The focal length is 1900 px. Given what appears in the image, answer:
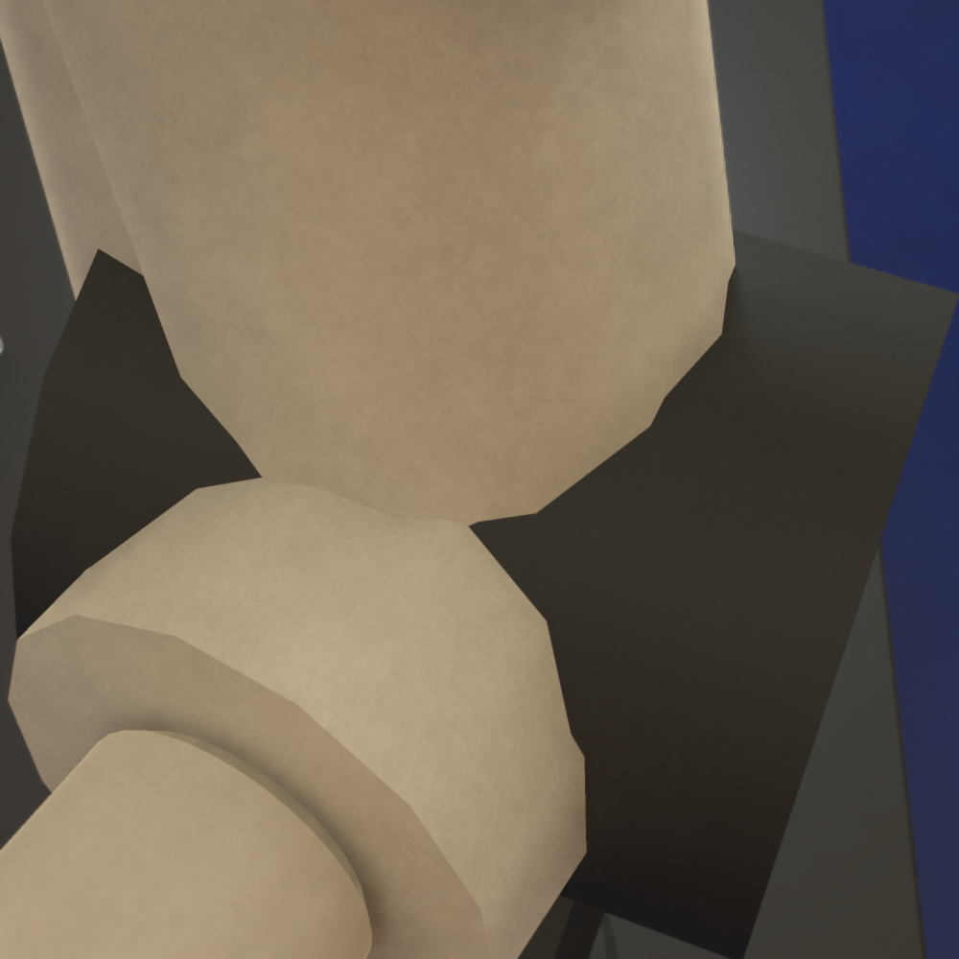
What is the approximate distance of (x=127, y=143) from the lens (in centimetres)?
22.3

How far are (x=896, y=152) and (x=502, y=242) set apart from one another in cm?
167.8

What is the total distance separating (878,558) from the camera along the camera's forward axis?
2.328ft

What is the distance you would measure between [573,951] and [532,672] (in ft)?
0.87

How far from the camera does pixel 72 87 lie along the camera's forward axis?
0.23m

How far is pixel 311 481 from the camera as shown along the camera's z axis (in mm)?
247

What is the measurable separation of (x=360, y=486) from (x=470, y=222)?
0.144 ft

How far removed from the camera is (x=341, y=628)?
9.15 inches

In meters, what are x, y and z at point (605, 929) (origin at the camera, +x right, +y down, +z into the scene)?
(0.038, 0.137, 0.579)

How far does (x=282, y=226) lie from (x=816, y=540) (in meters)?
0.08

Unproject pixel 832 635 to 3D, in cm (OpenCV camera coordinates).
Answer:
(4.4, 1.9, 23.6)

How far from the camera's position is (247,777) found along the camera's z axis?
23.7 cm

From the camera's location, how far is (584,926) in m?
0.50

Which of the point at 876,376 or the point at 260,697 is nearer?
the point at 260,697

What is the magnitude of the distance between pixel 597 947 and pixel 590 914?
0.257ft

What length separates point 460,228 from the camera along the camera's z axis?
21.5 cm

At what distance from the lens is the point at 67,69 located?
0.762 ft

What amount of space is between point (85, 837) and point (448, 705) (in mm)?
47

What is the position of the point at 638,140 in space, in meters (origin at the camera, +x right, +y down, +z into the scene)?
(0.019, -0.040, 0.222)
